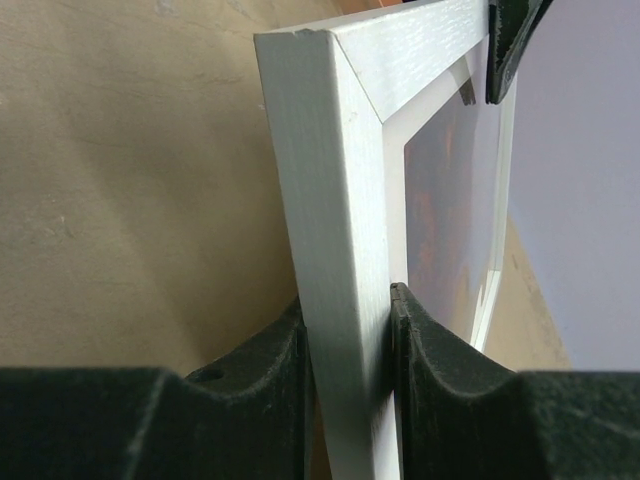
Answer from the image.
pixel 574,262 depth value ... 27.4 inches
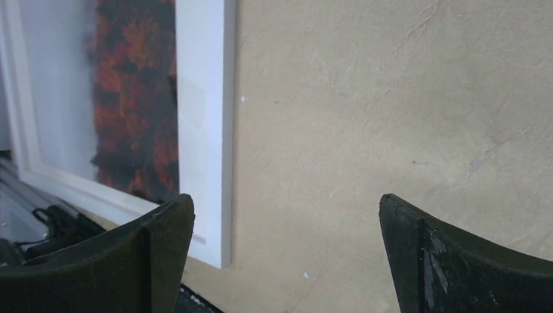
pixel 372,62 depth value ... 8.9 inches
